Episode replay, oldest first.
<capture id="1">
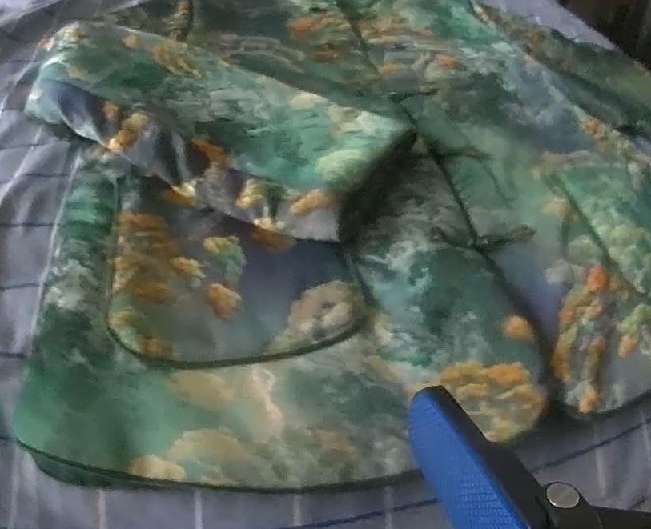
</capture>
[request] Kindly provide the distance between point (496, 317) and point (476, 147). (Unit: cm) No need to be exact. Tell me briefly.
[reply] Best guess: 18 centimetres.
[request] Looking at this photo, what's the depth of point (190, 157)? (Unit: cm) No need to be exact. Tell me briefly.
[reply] Roughly 29 centimetres.
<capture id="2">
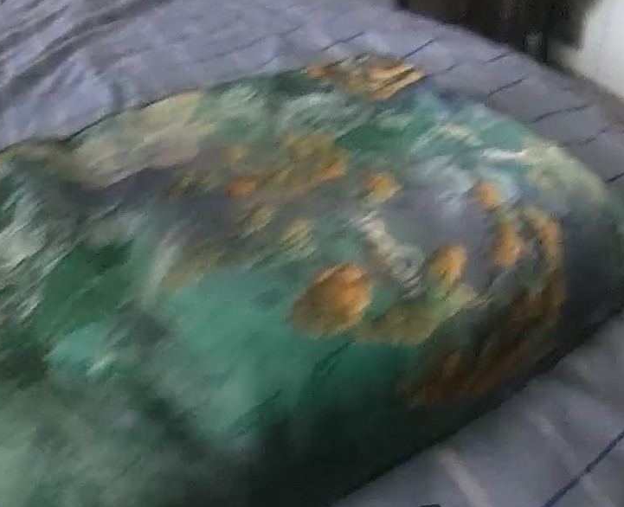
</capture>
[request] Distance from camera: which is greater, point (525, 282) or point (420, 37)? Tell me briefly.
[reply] Point (420, 37) is the farther one.
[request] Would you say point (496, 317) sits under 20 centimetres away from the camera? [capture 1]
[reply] No
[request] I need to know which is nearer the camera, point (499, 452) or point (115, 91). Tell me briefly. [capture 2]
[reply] Point (499, 452).
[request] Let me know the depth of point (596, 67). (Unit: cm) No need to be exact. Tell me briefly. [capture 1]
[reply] 54 centimetres, roughly.
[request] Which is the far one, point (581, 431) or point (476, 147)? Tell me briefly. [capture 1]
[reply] It would be point (476, 147).
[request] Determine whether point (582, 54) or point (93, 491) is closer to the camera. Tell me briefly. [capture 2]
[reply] Point (93, 491), by the look of it.
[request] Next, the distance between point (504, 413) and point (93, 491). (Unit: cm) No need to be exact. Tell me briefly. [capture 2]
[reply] Just about 15 centimetres.
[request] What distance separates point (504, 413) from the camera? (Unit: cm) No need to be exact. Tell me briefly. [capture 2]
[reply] Looks like 19 centimetres.
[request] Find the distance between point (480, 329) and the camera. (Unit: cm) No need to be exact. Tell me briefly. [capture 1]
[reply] Maybe 26 centimetres.
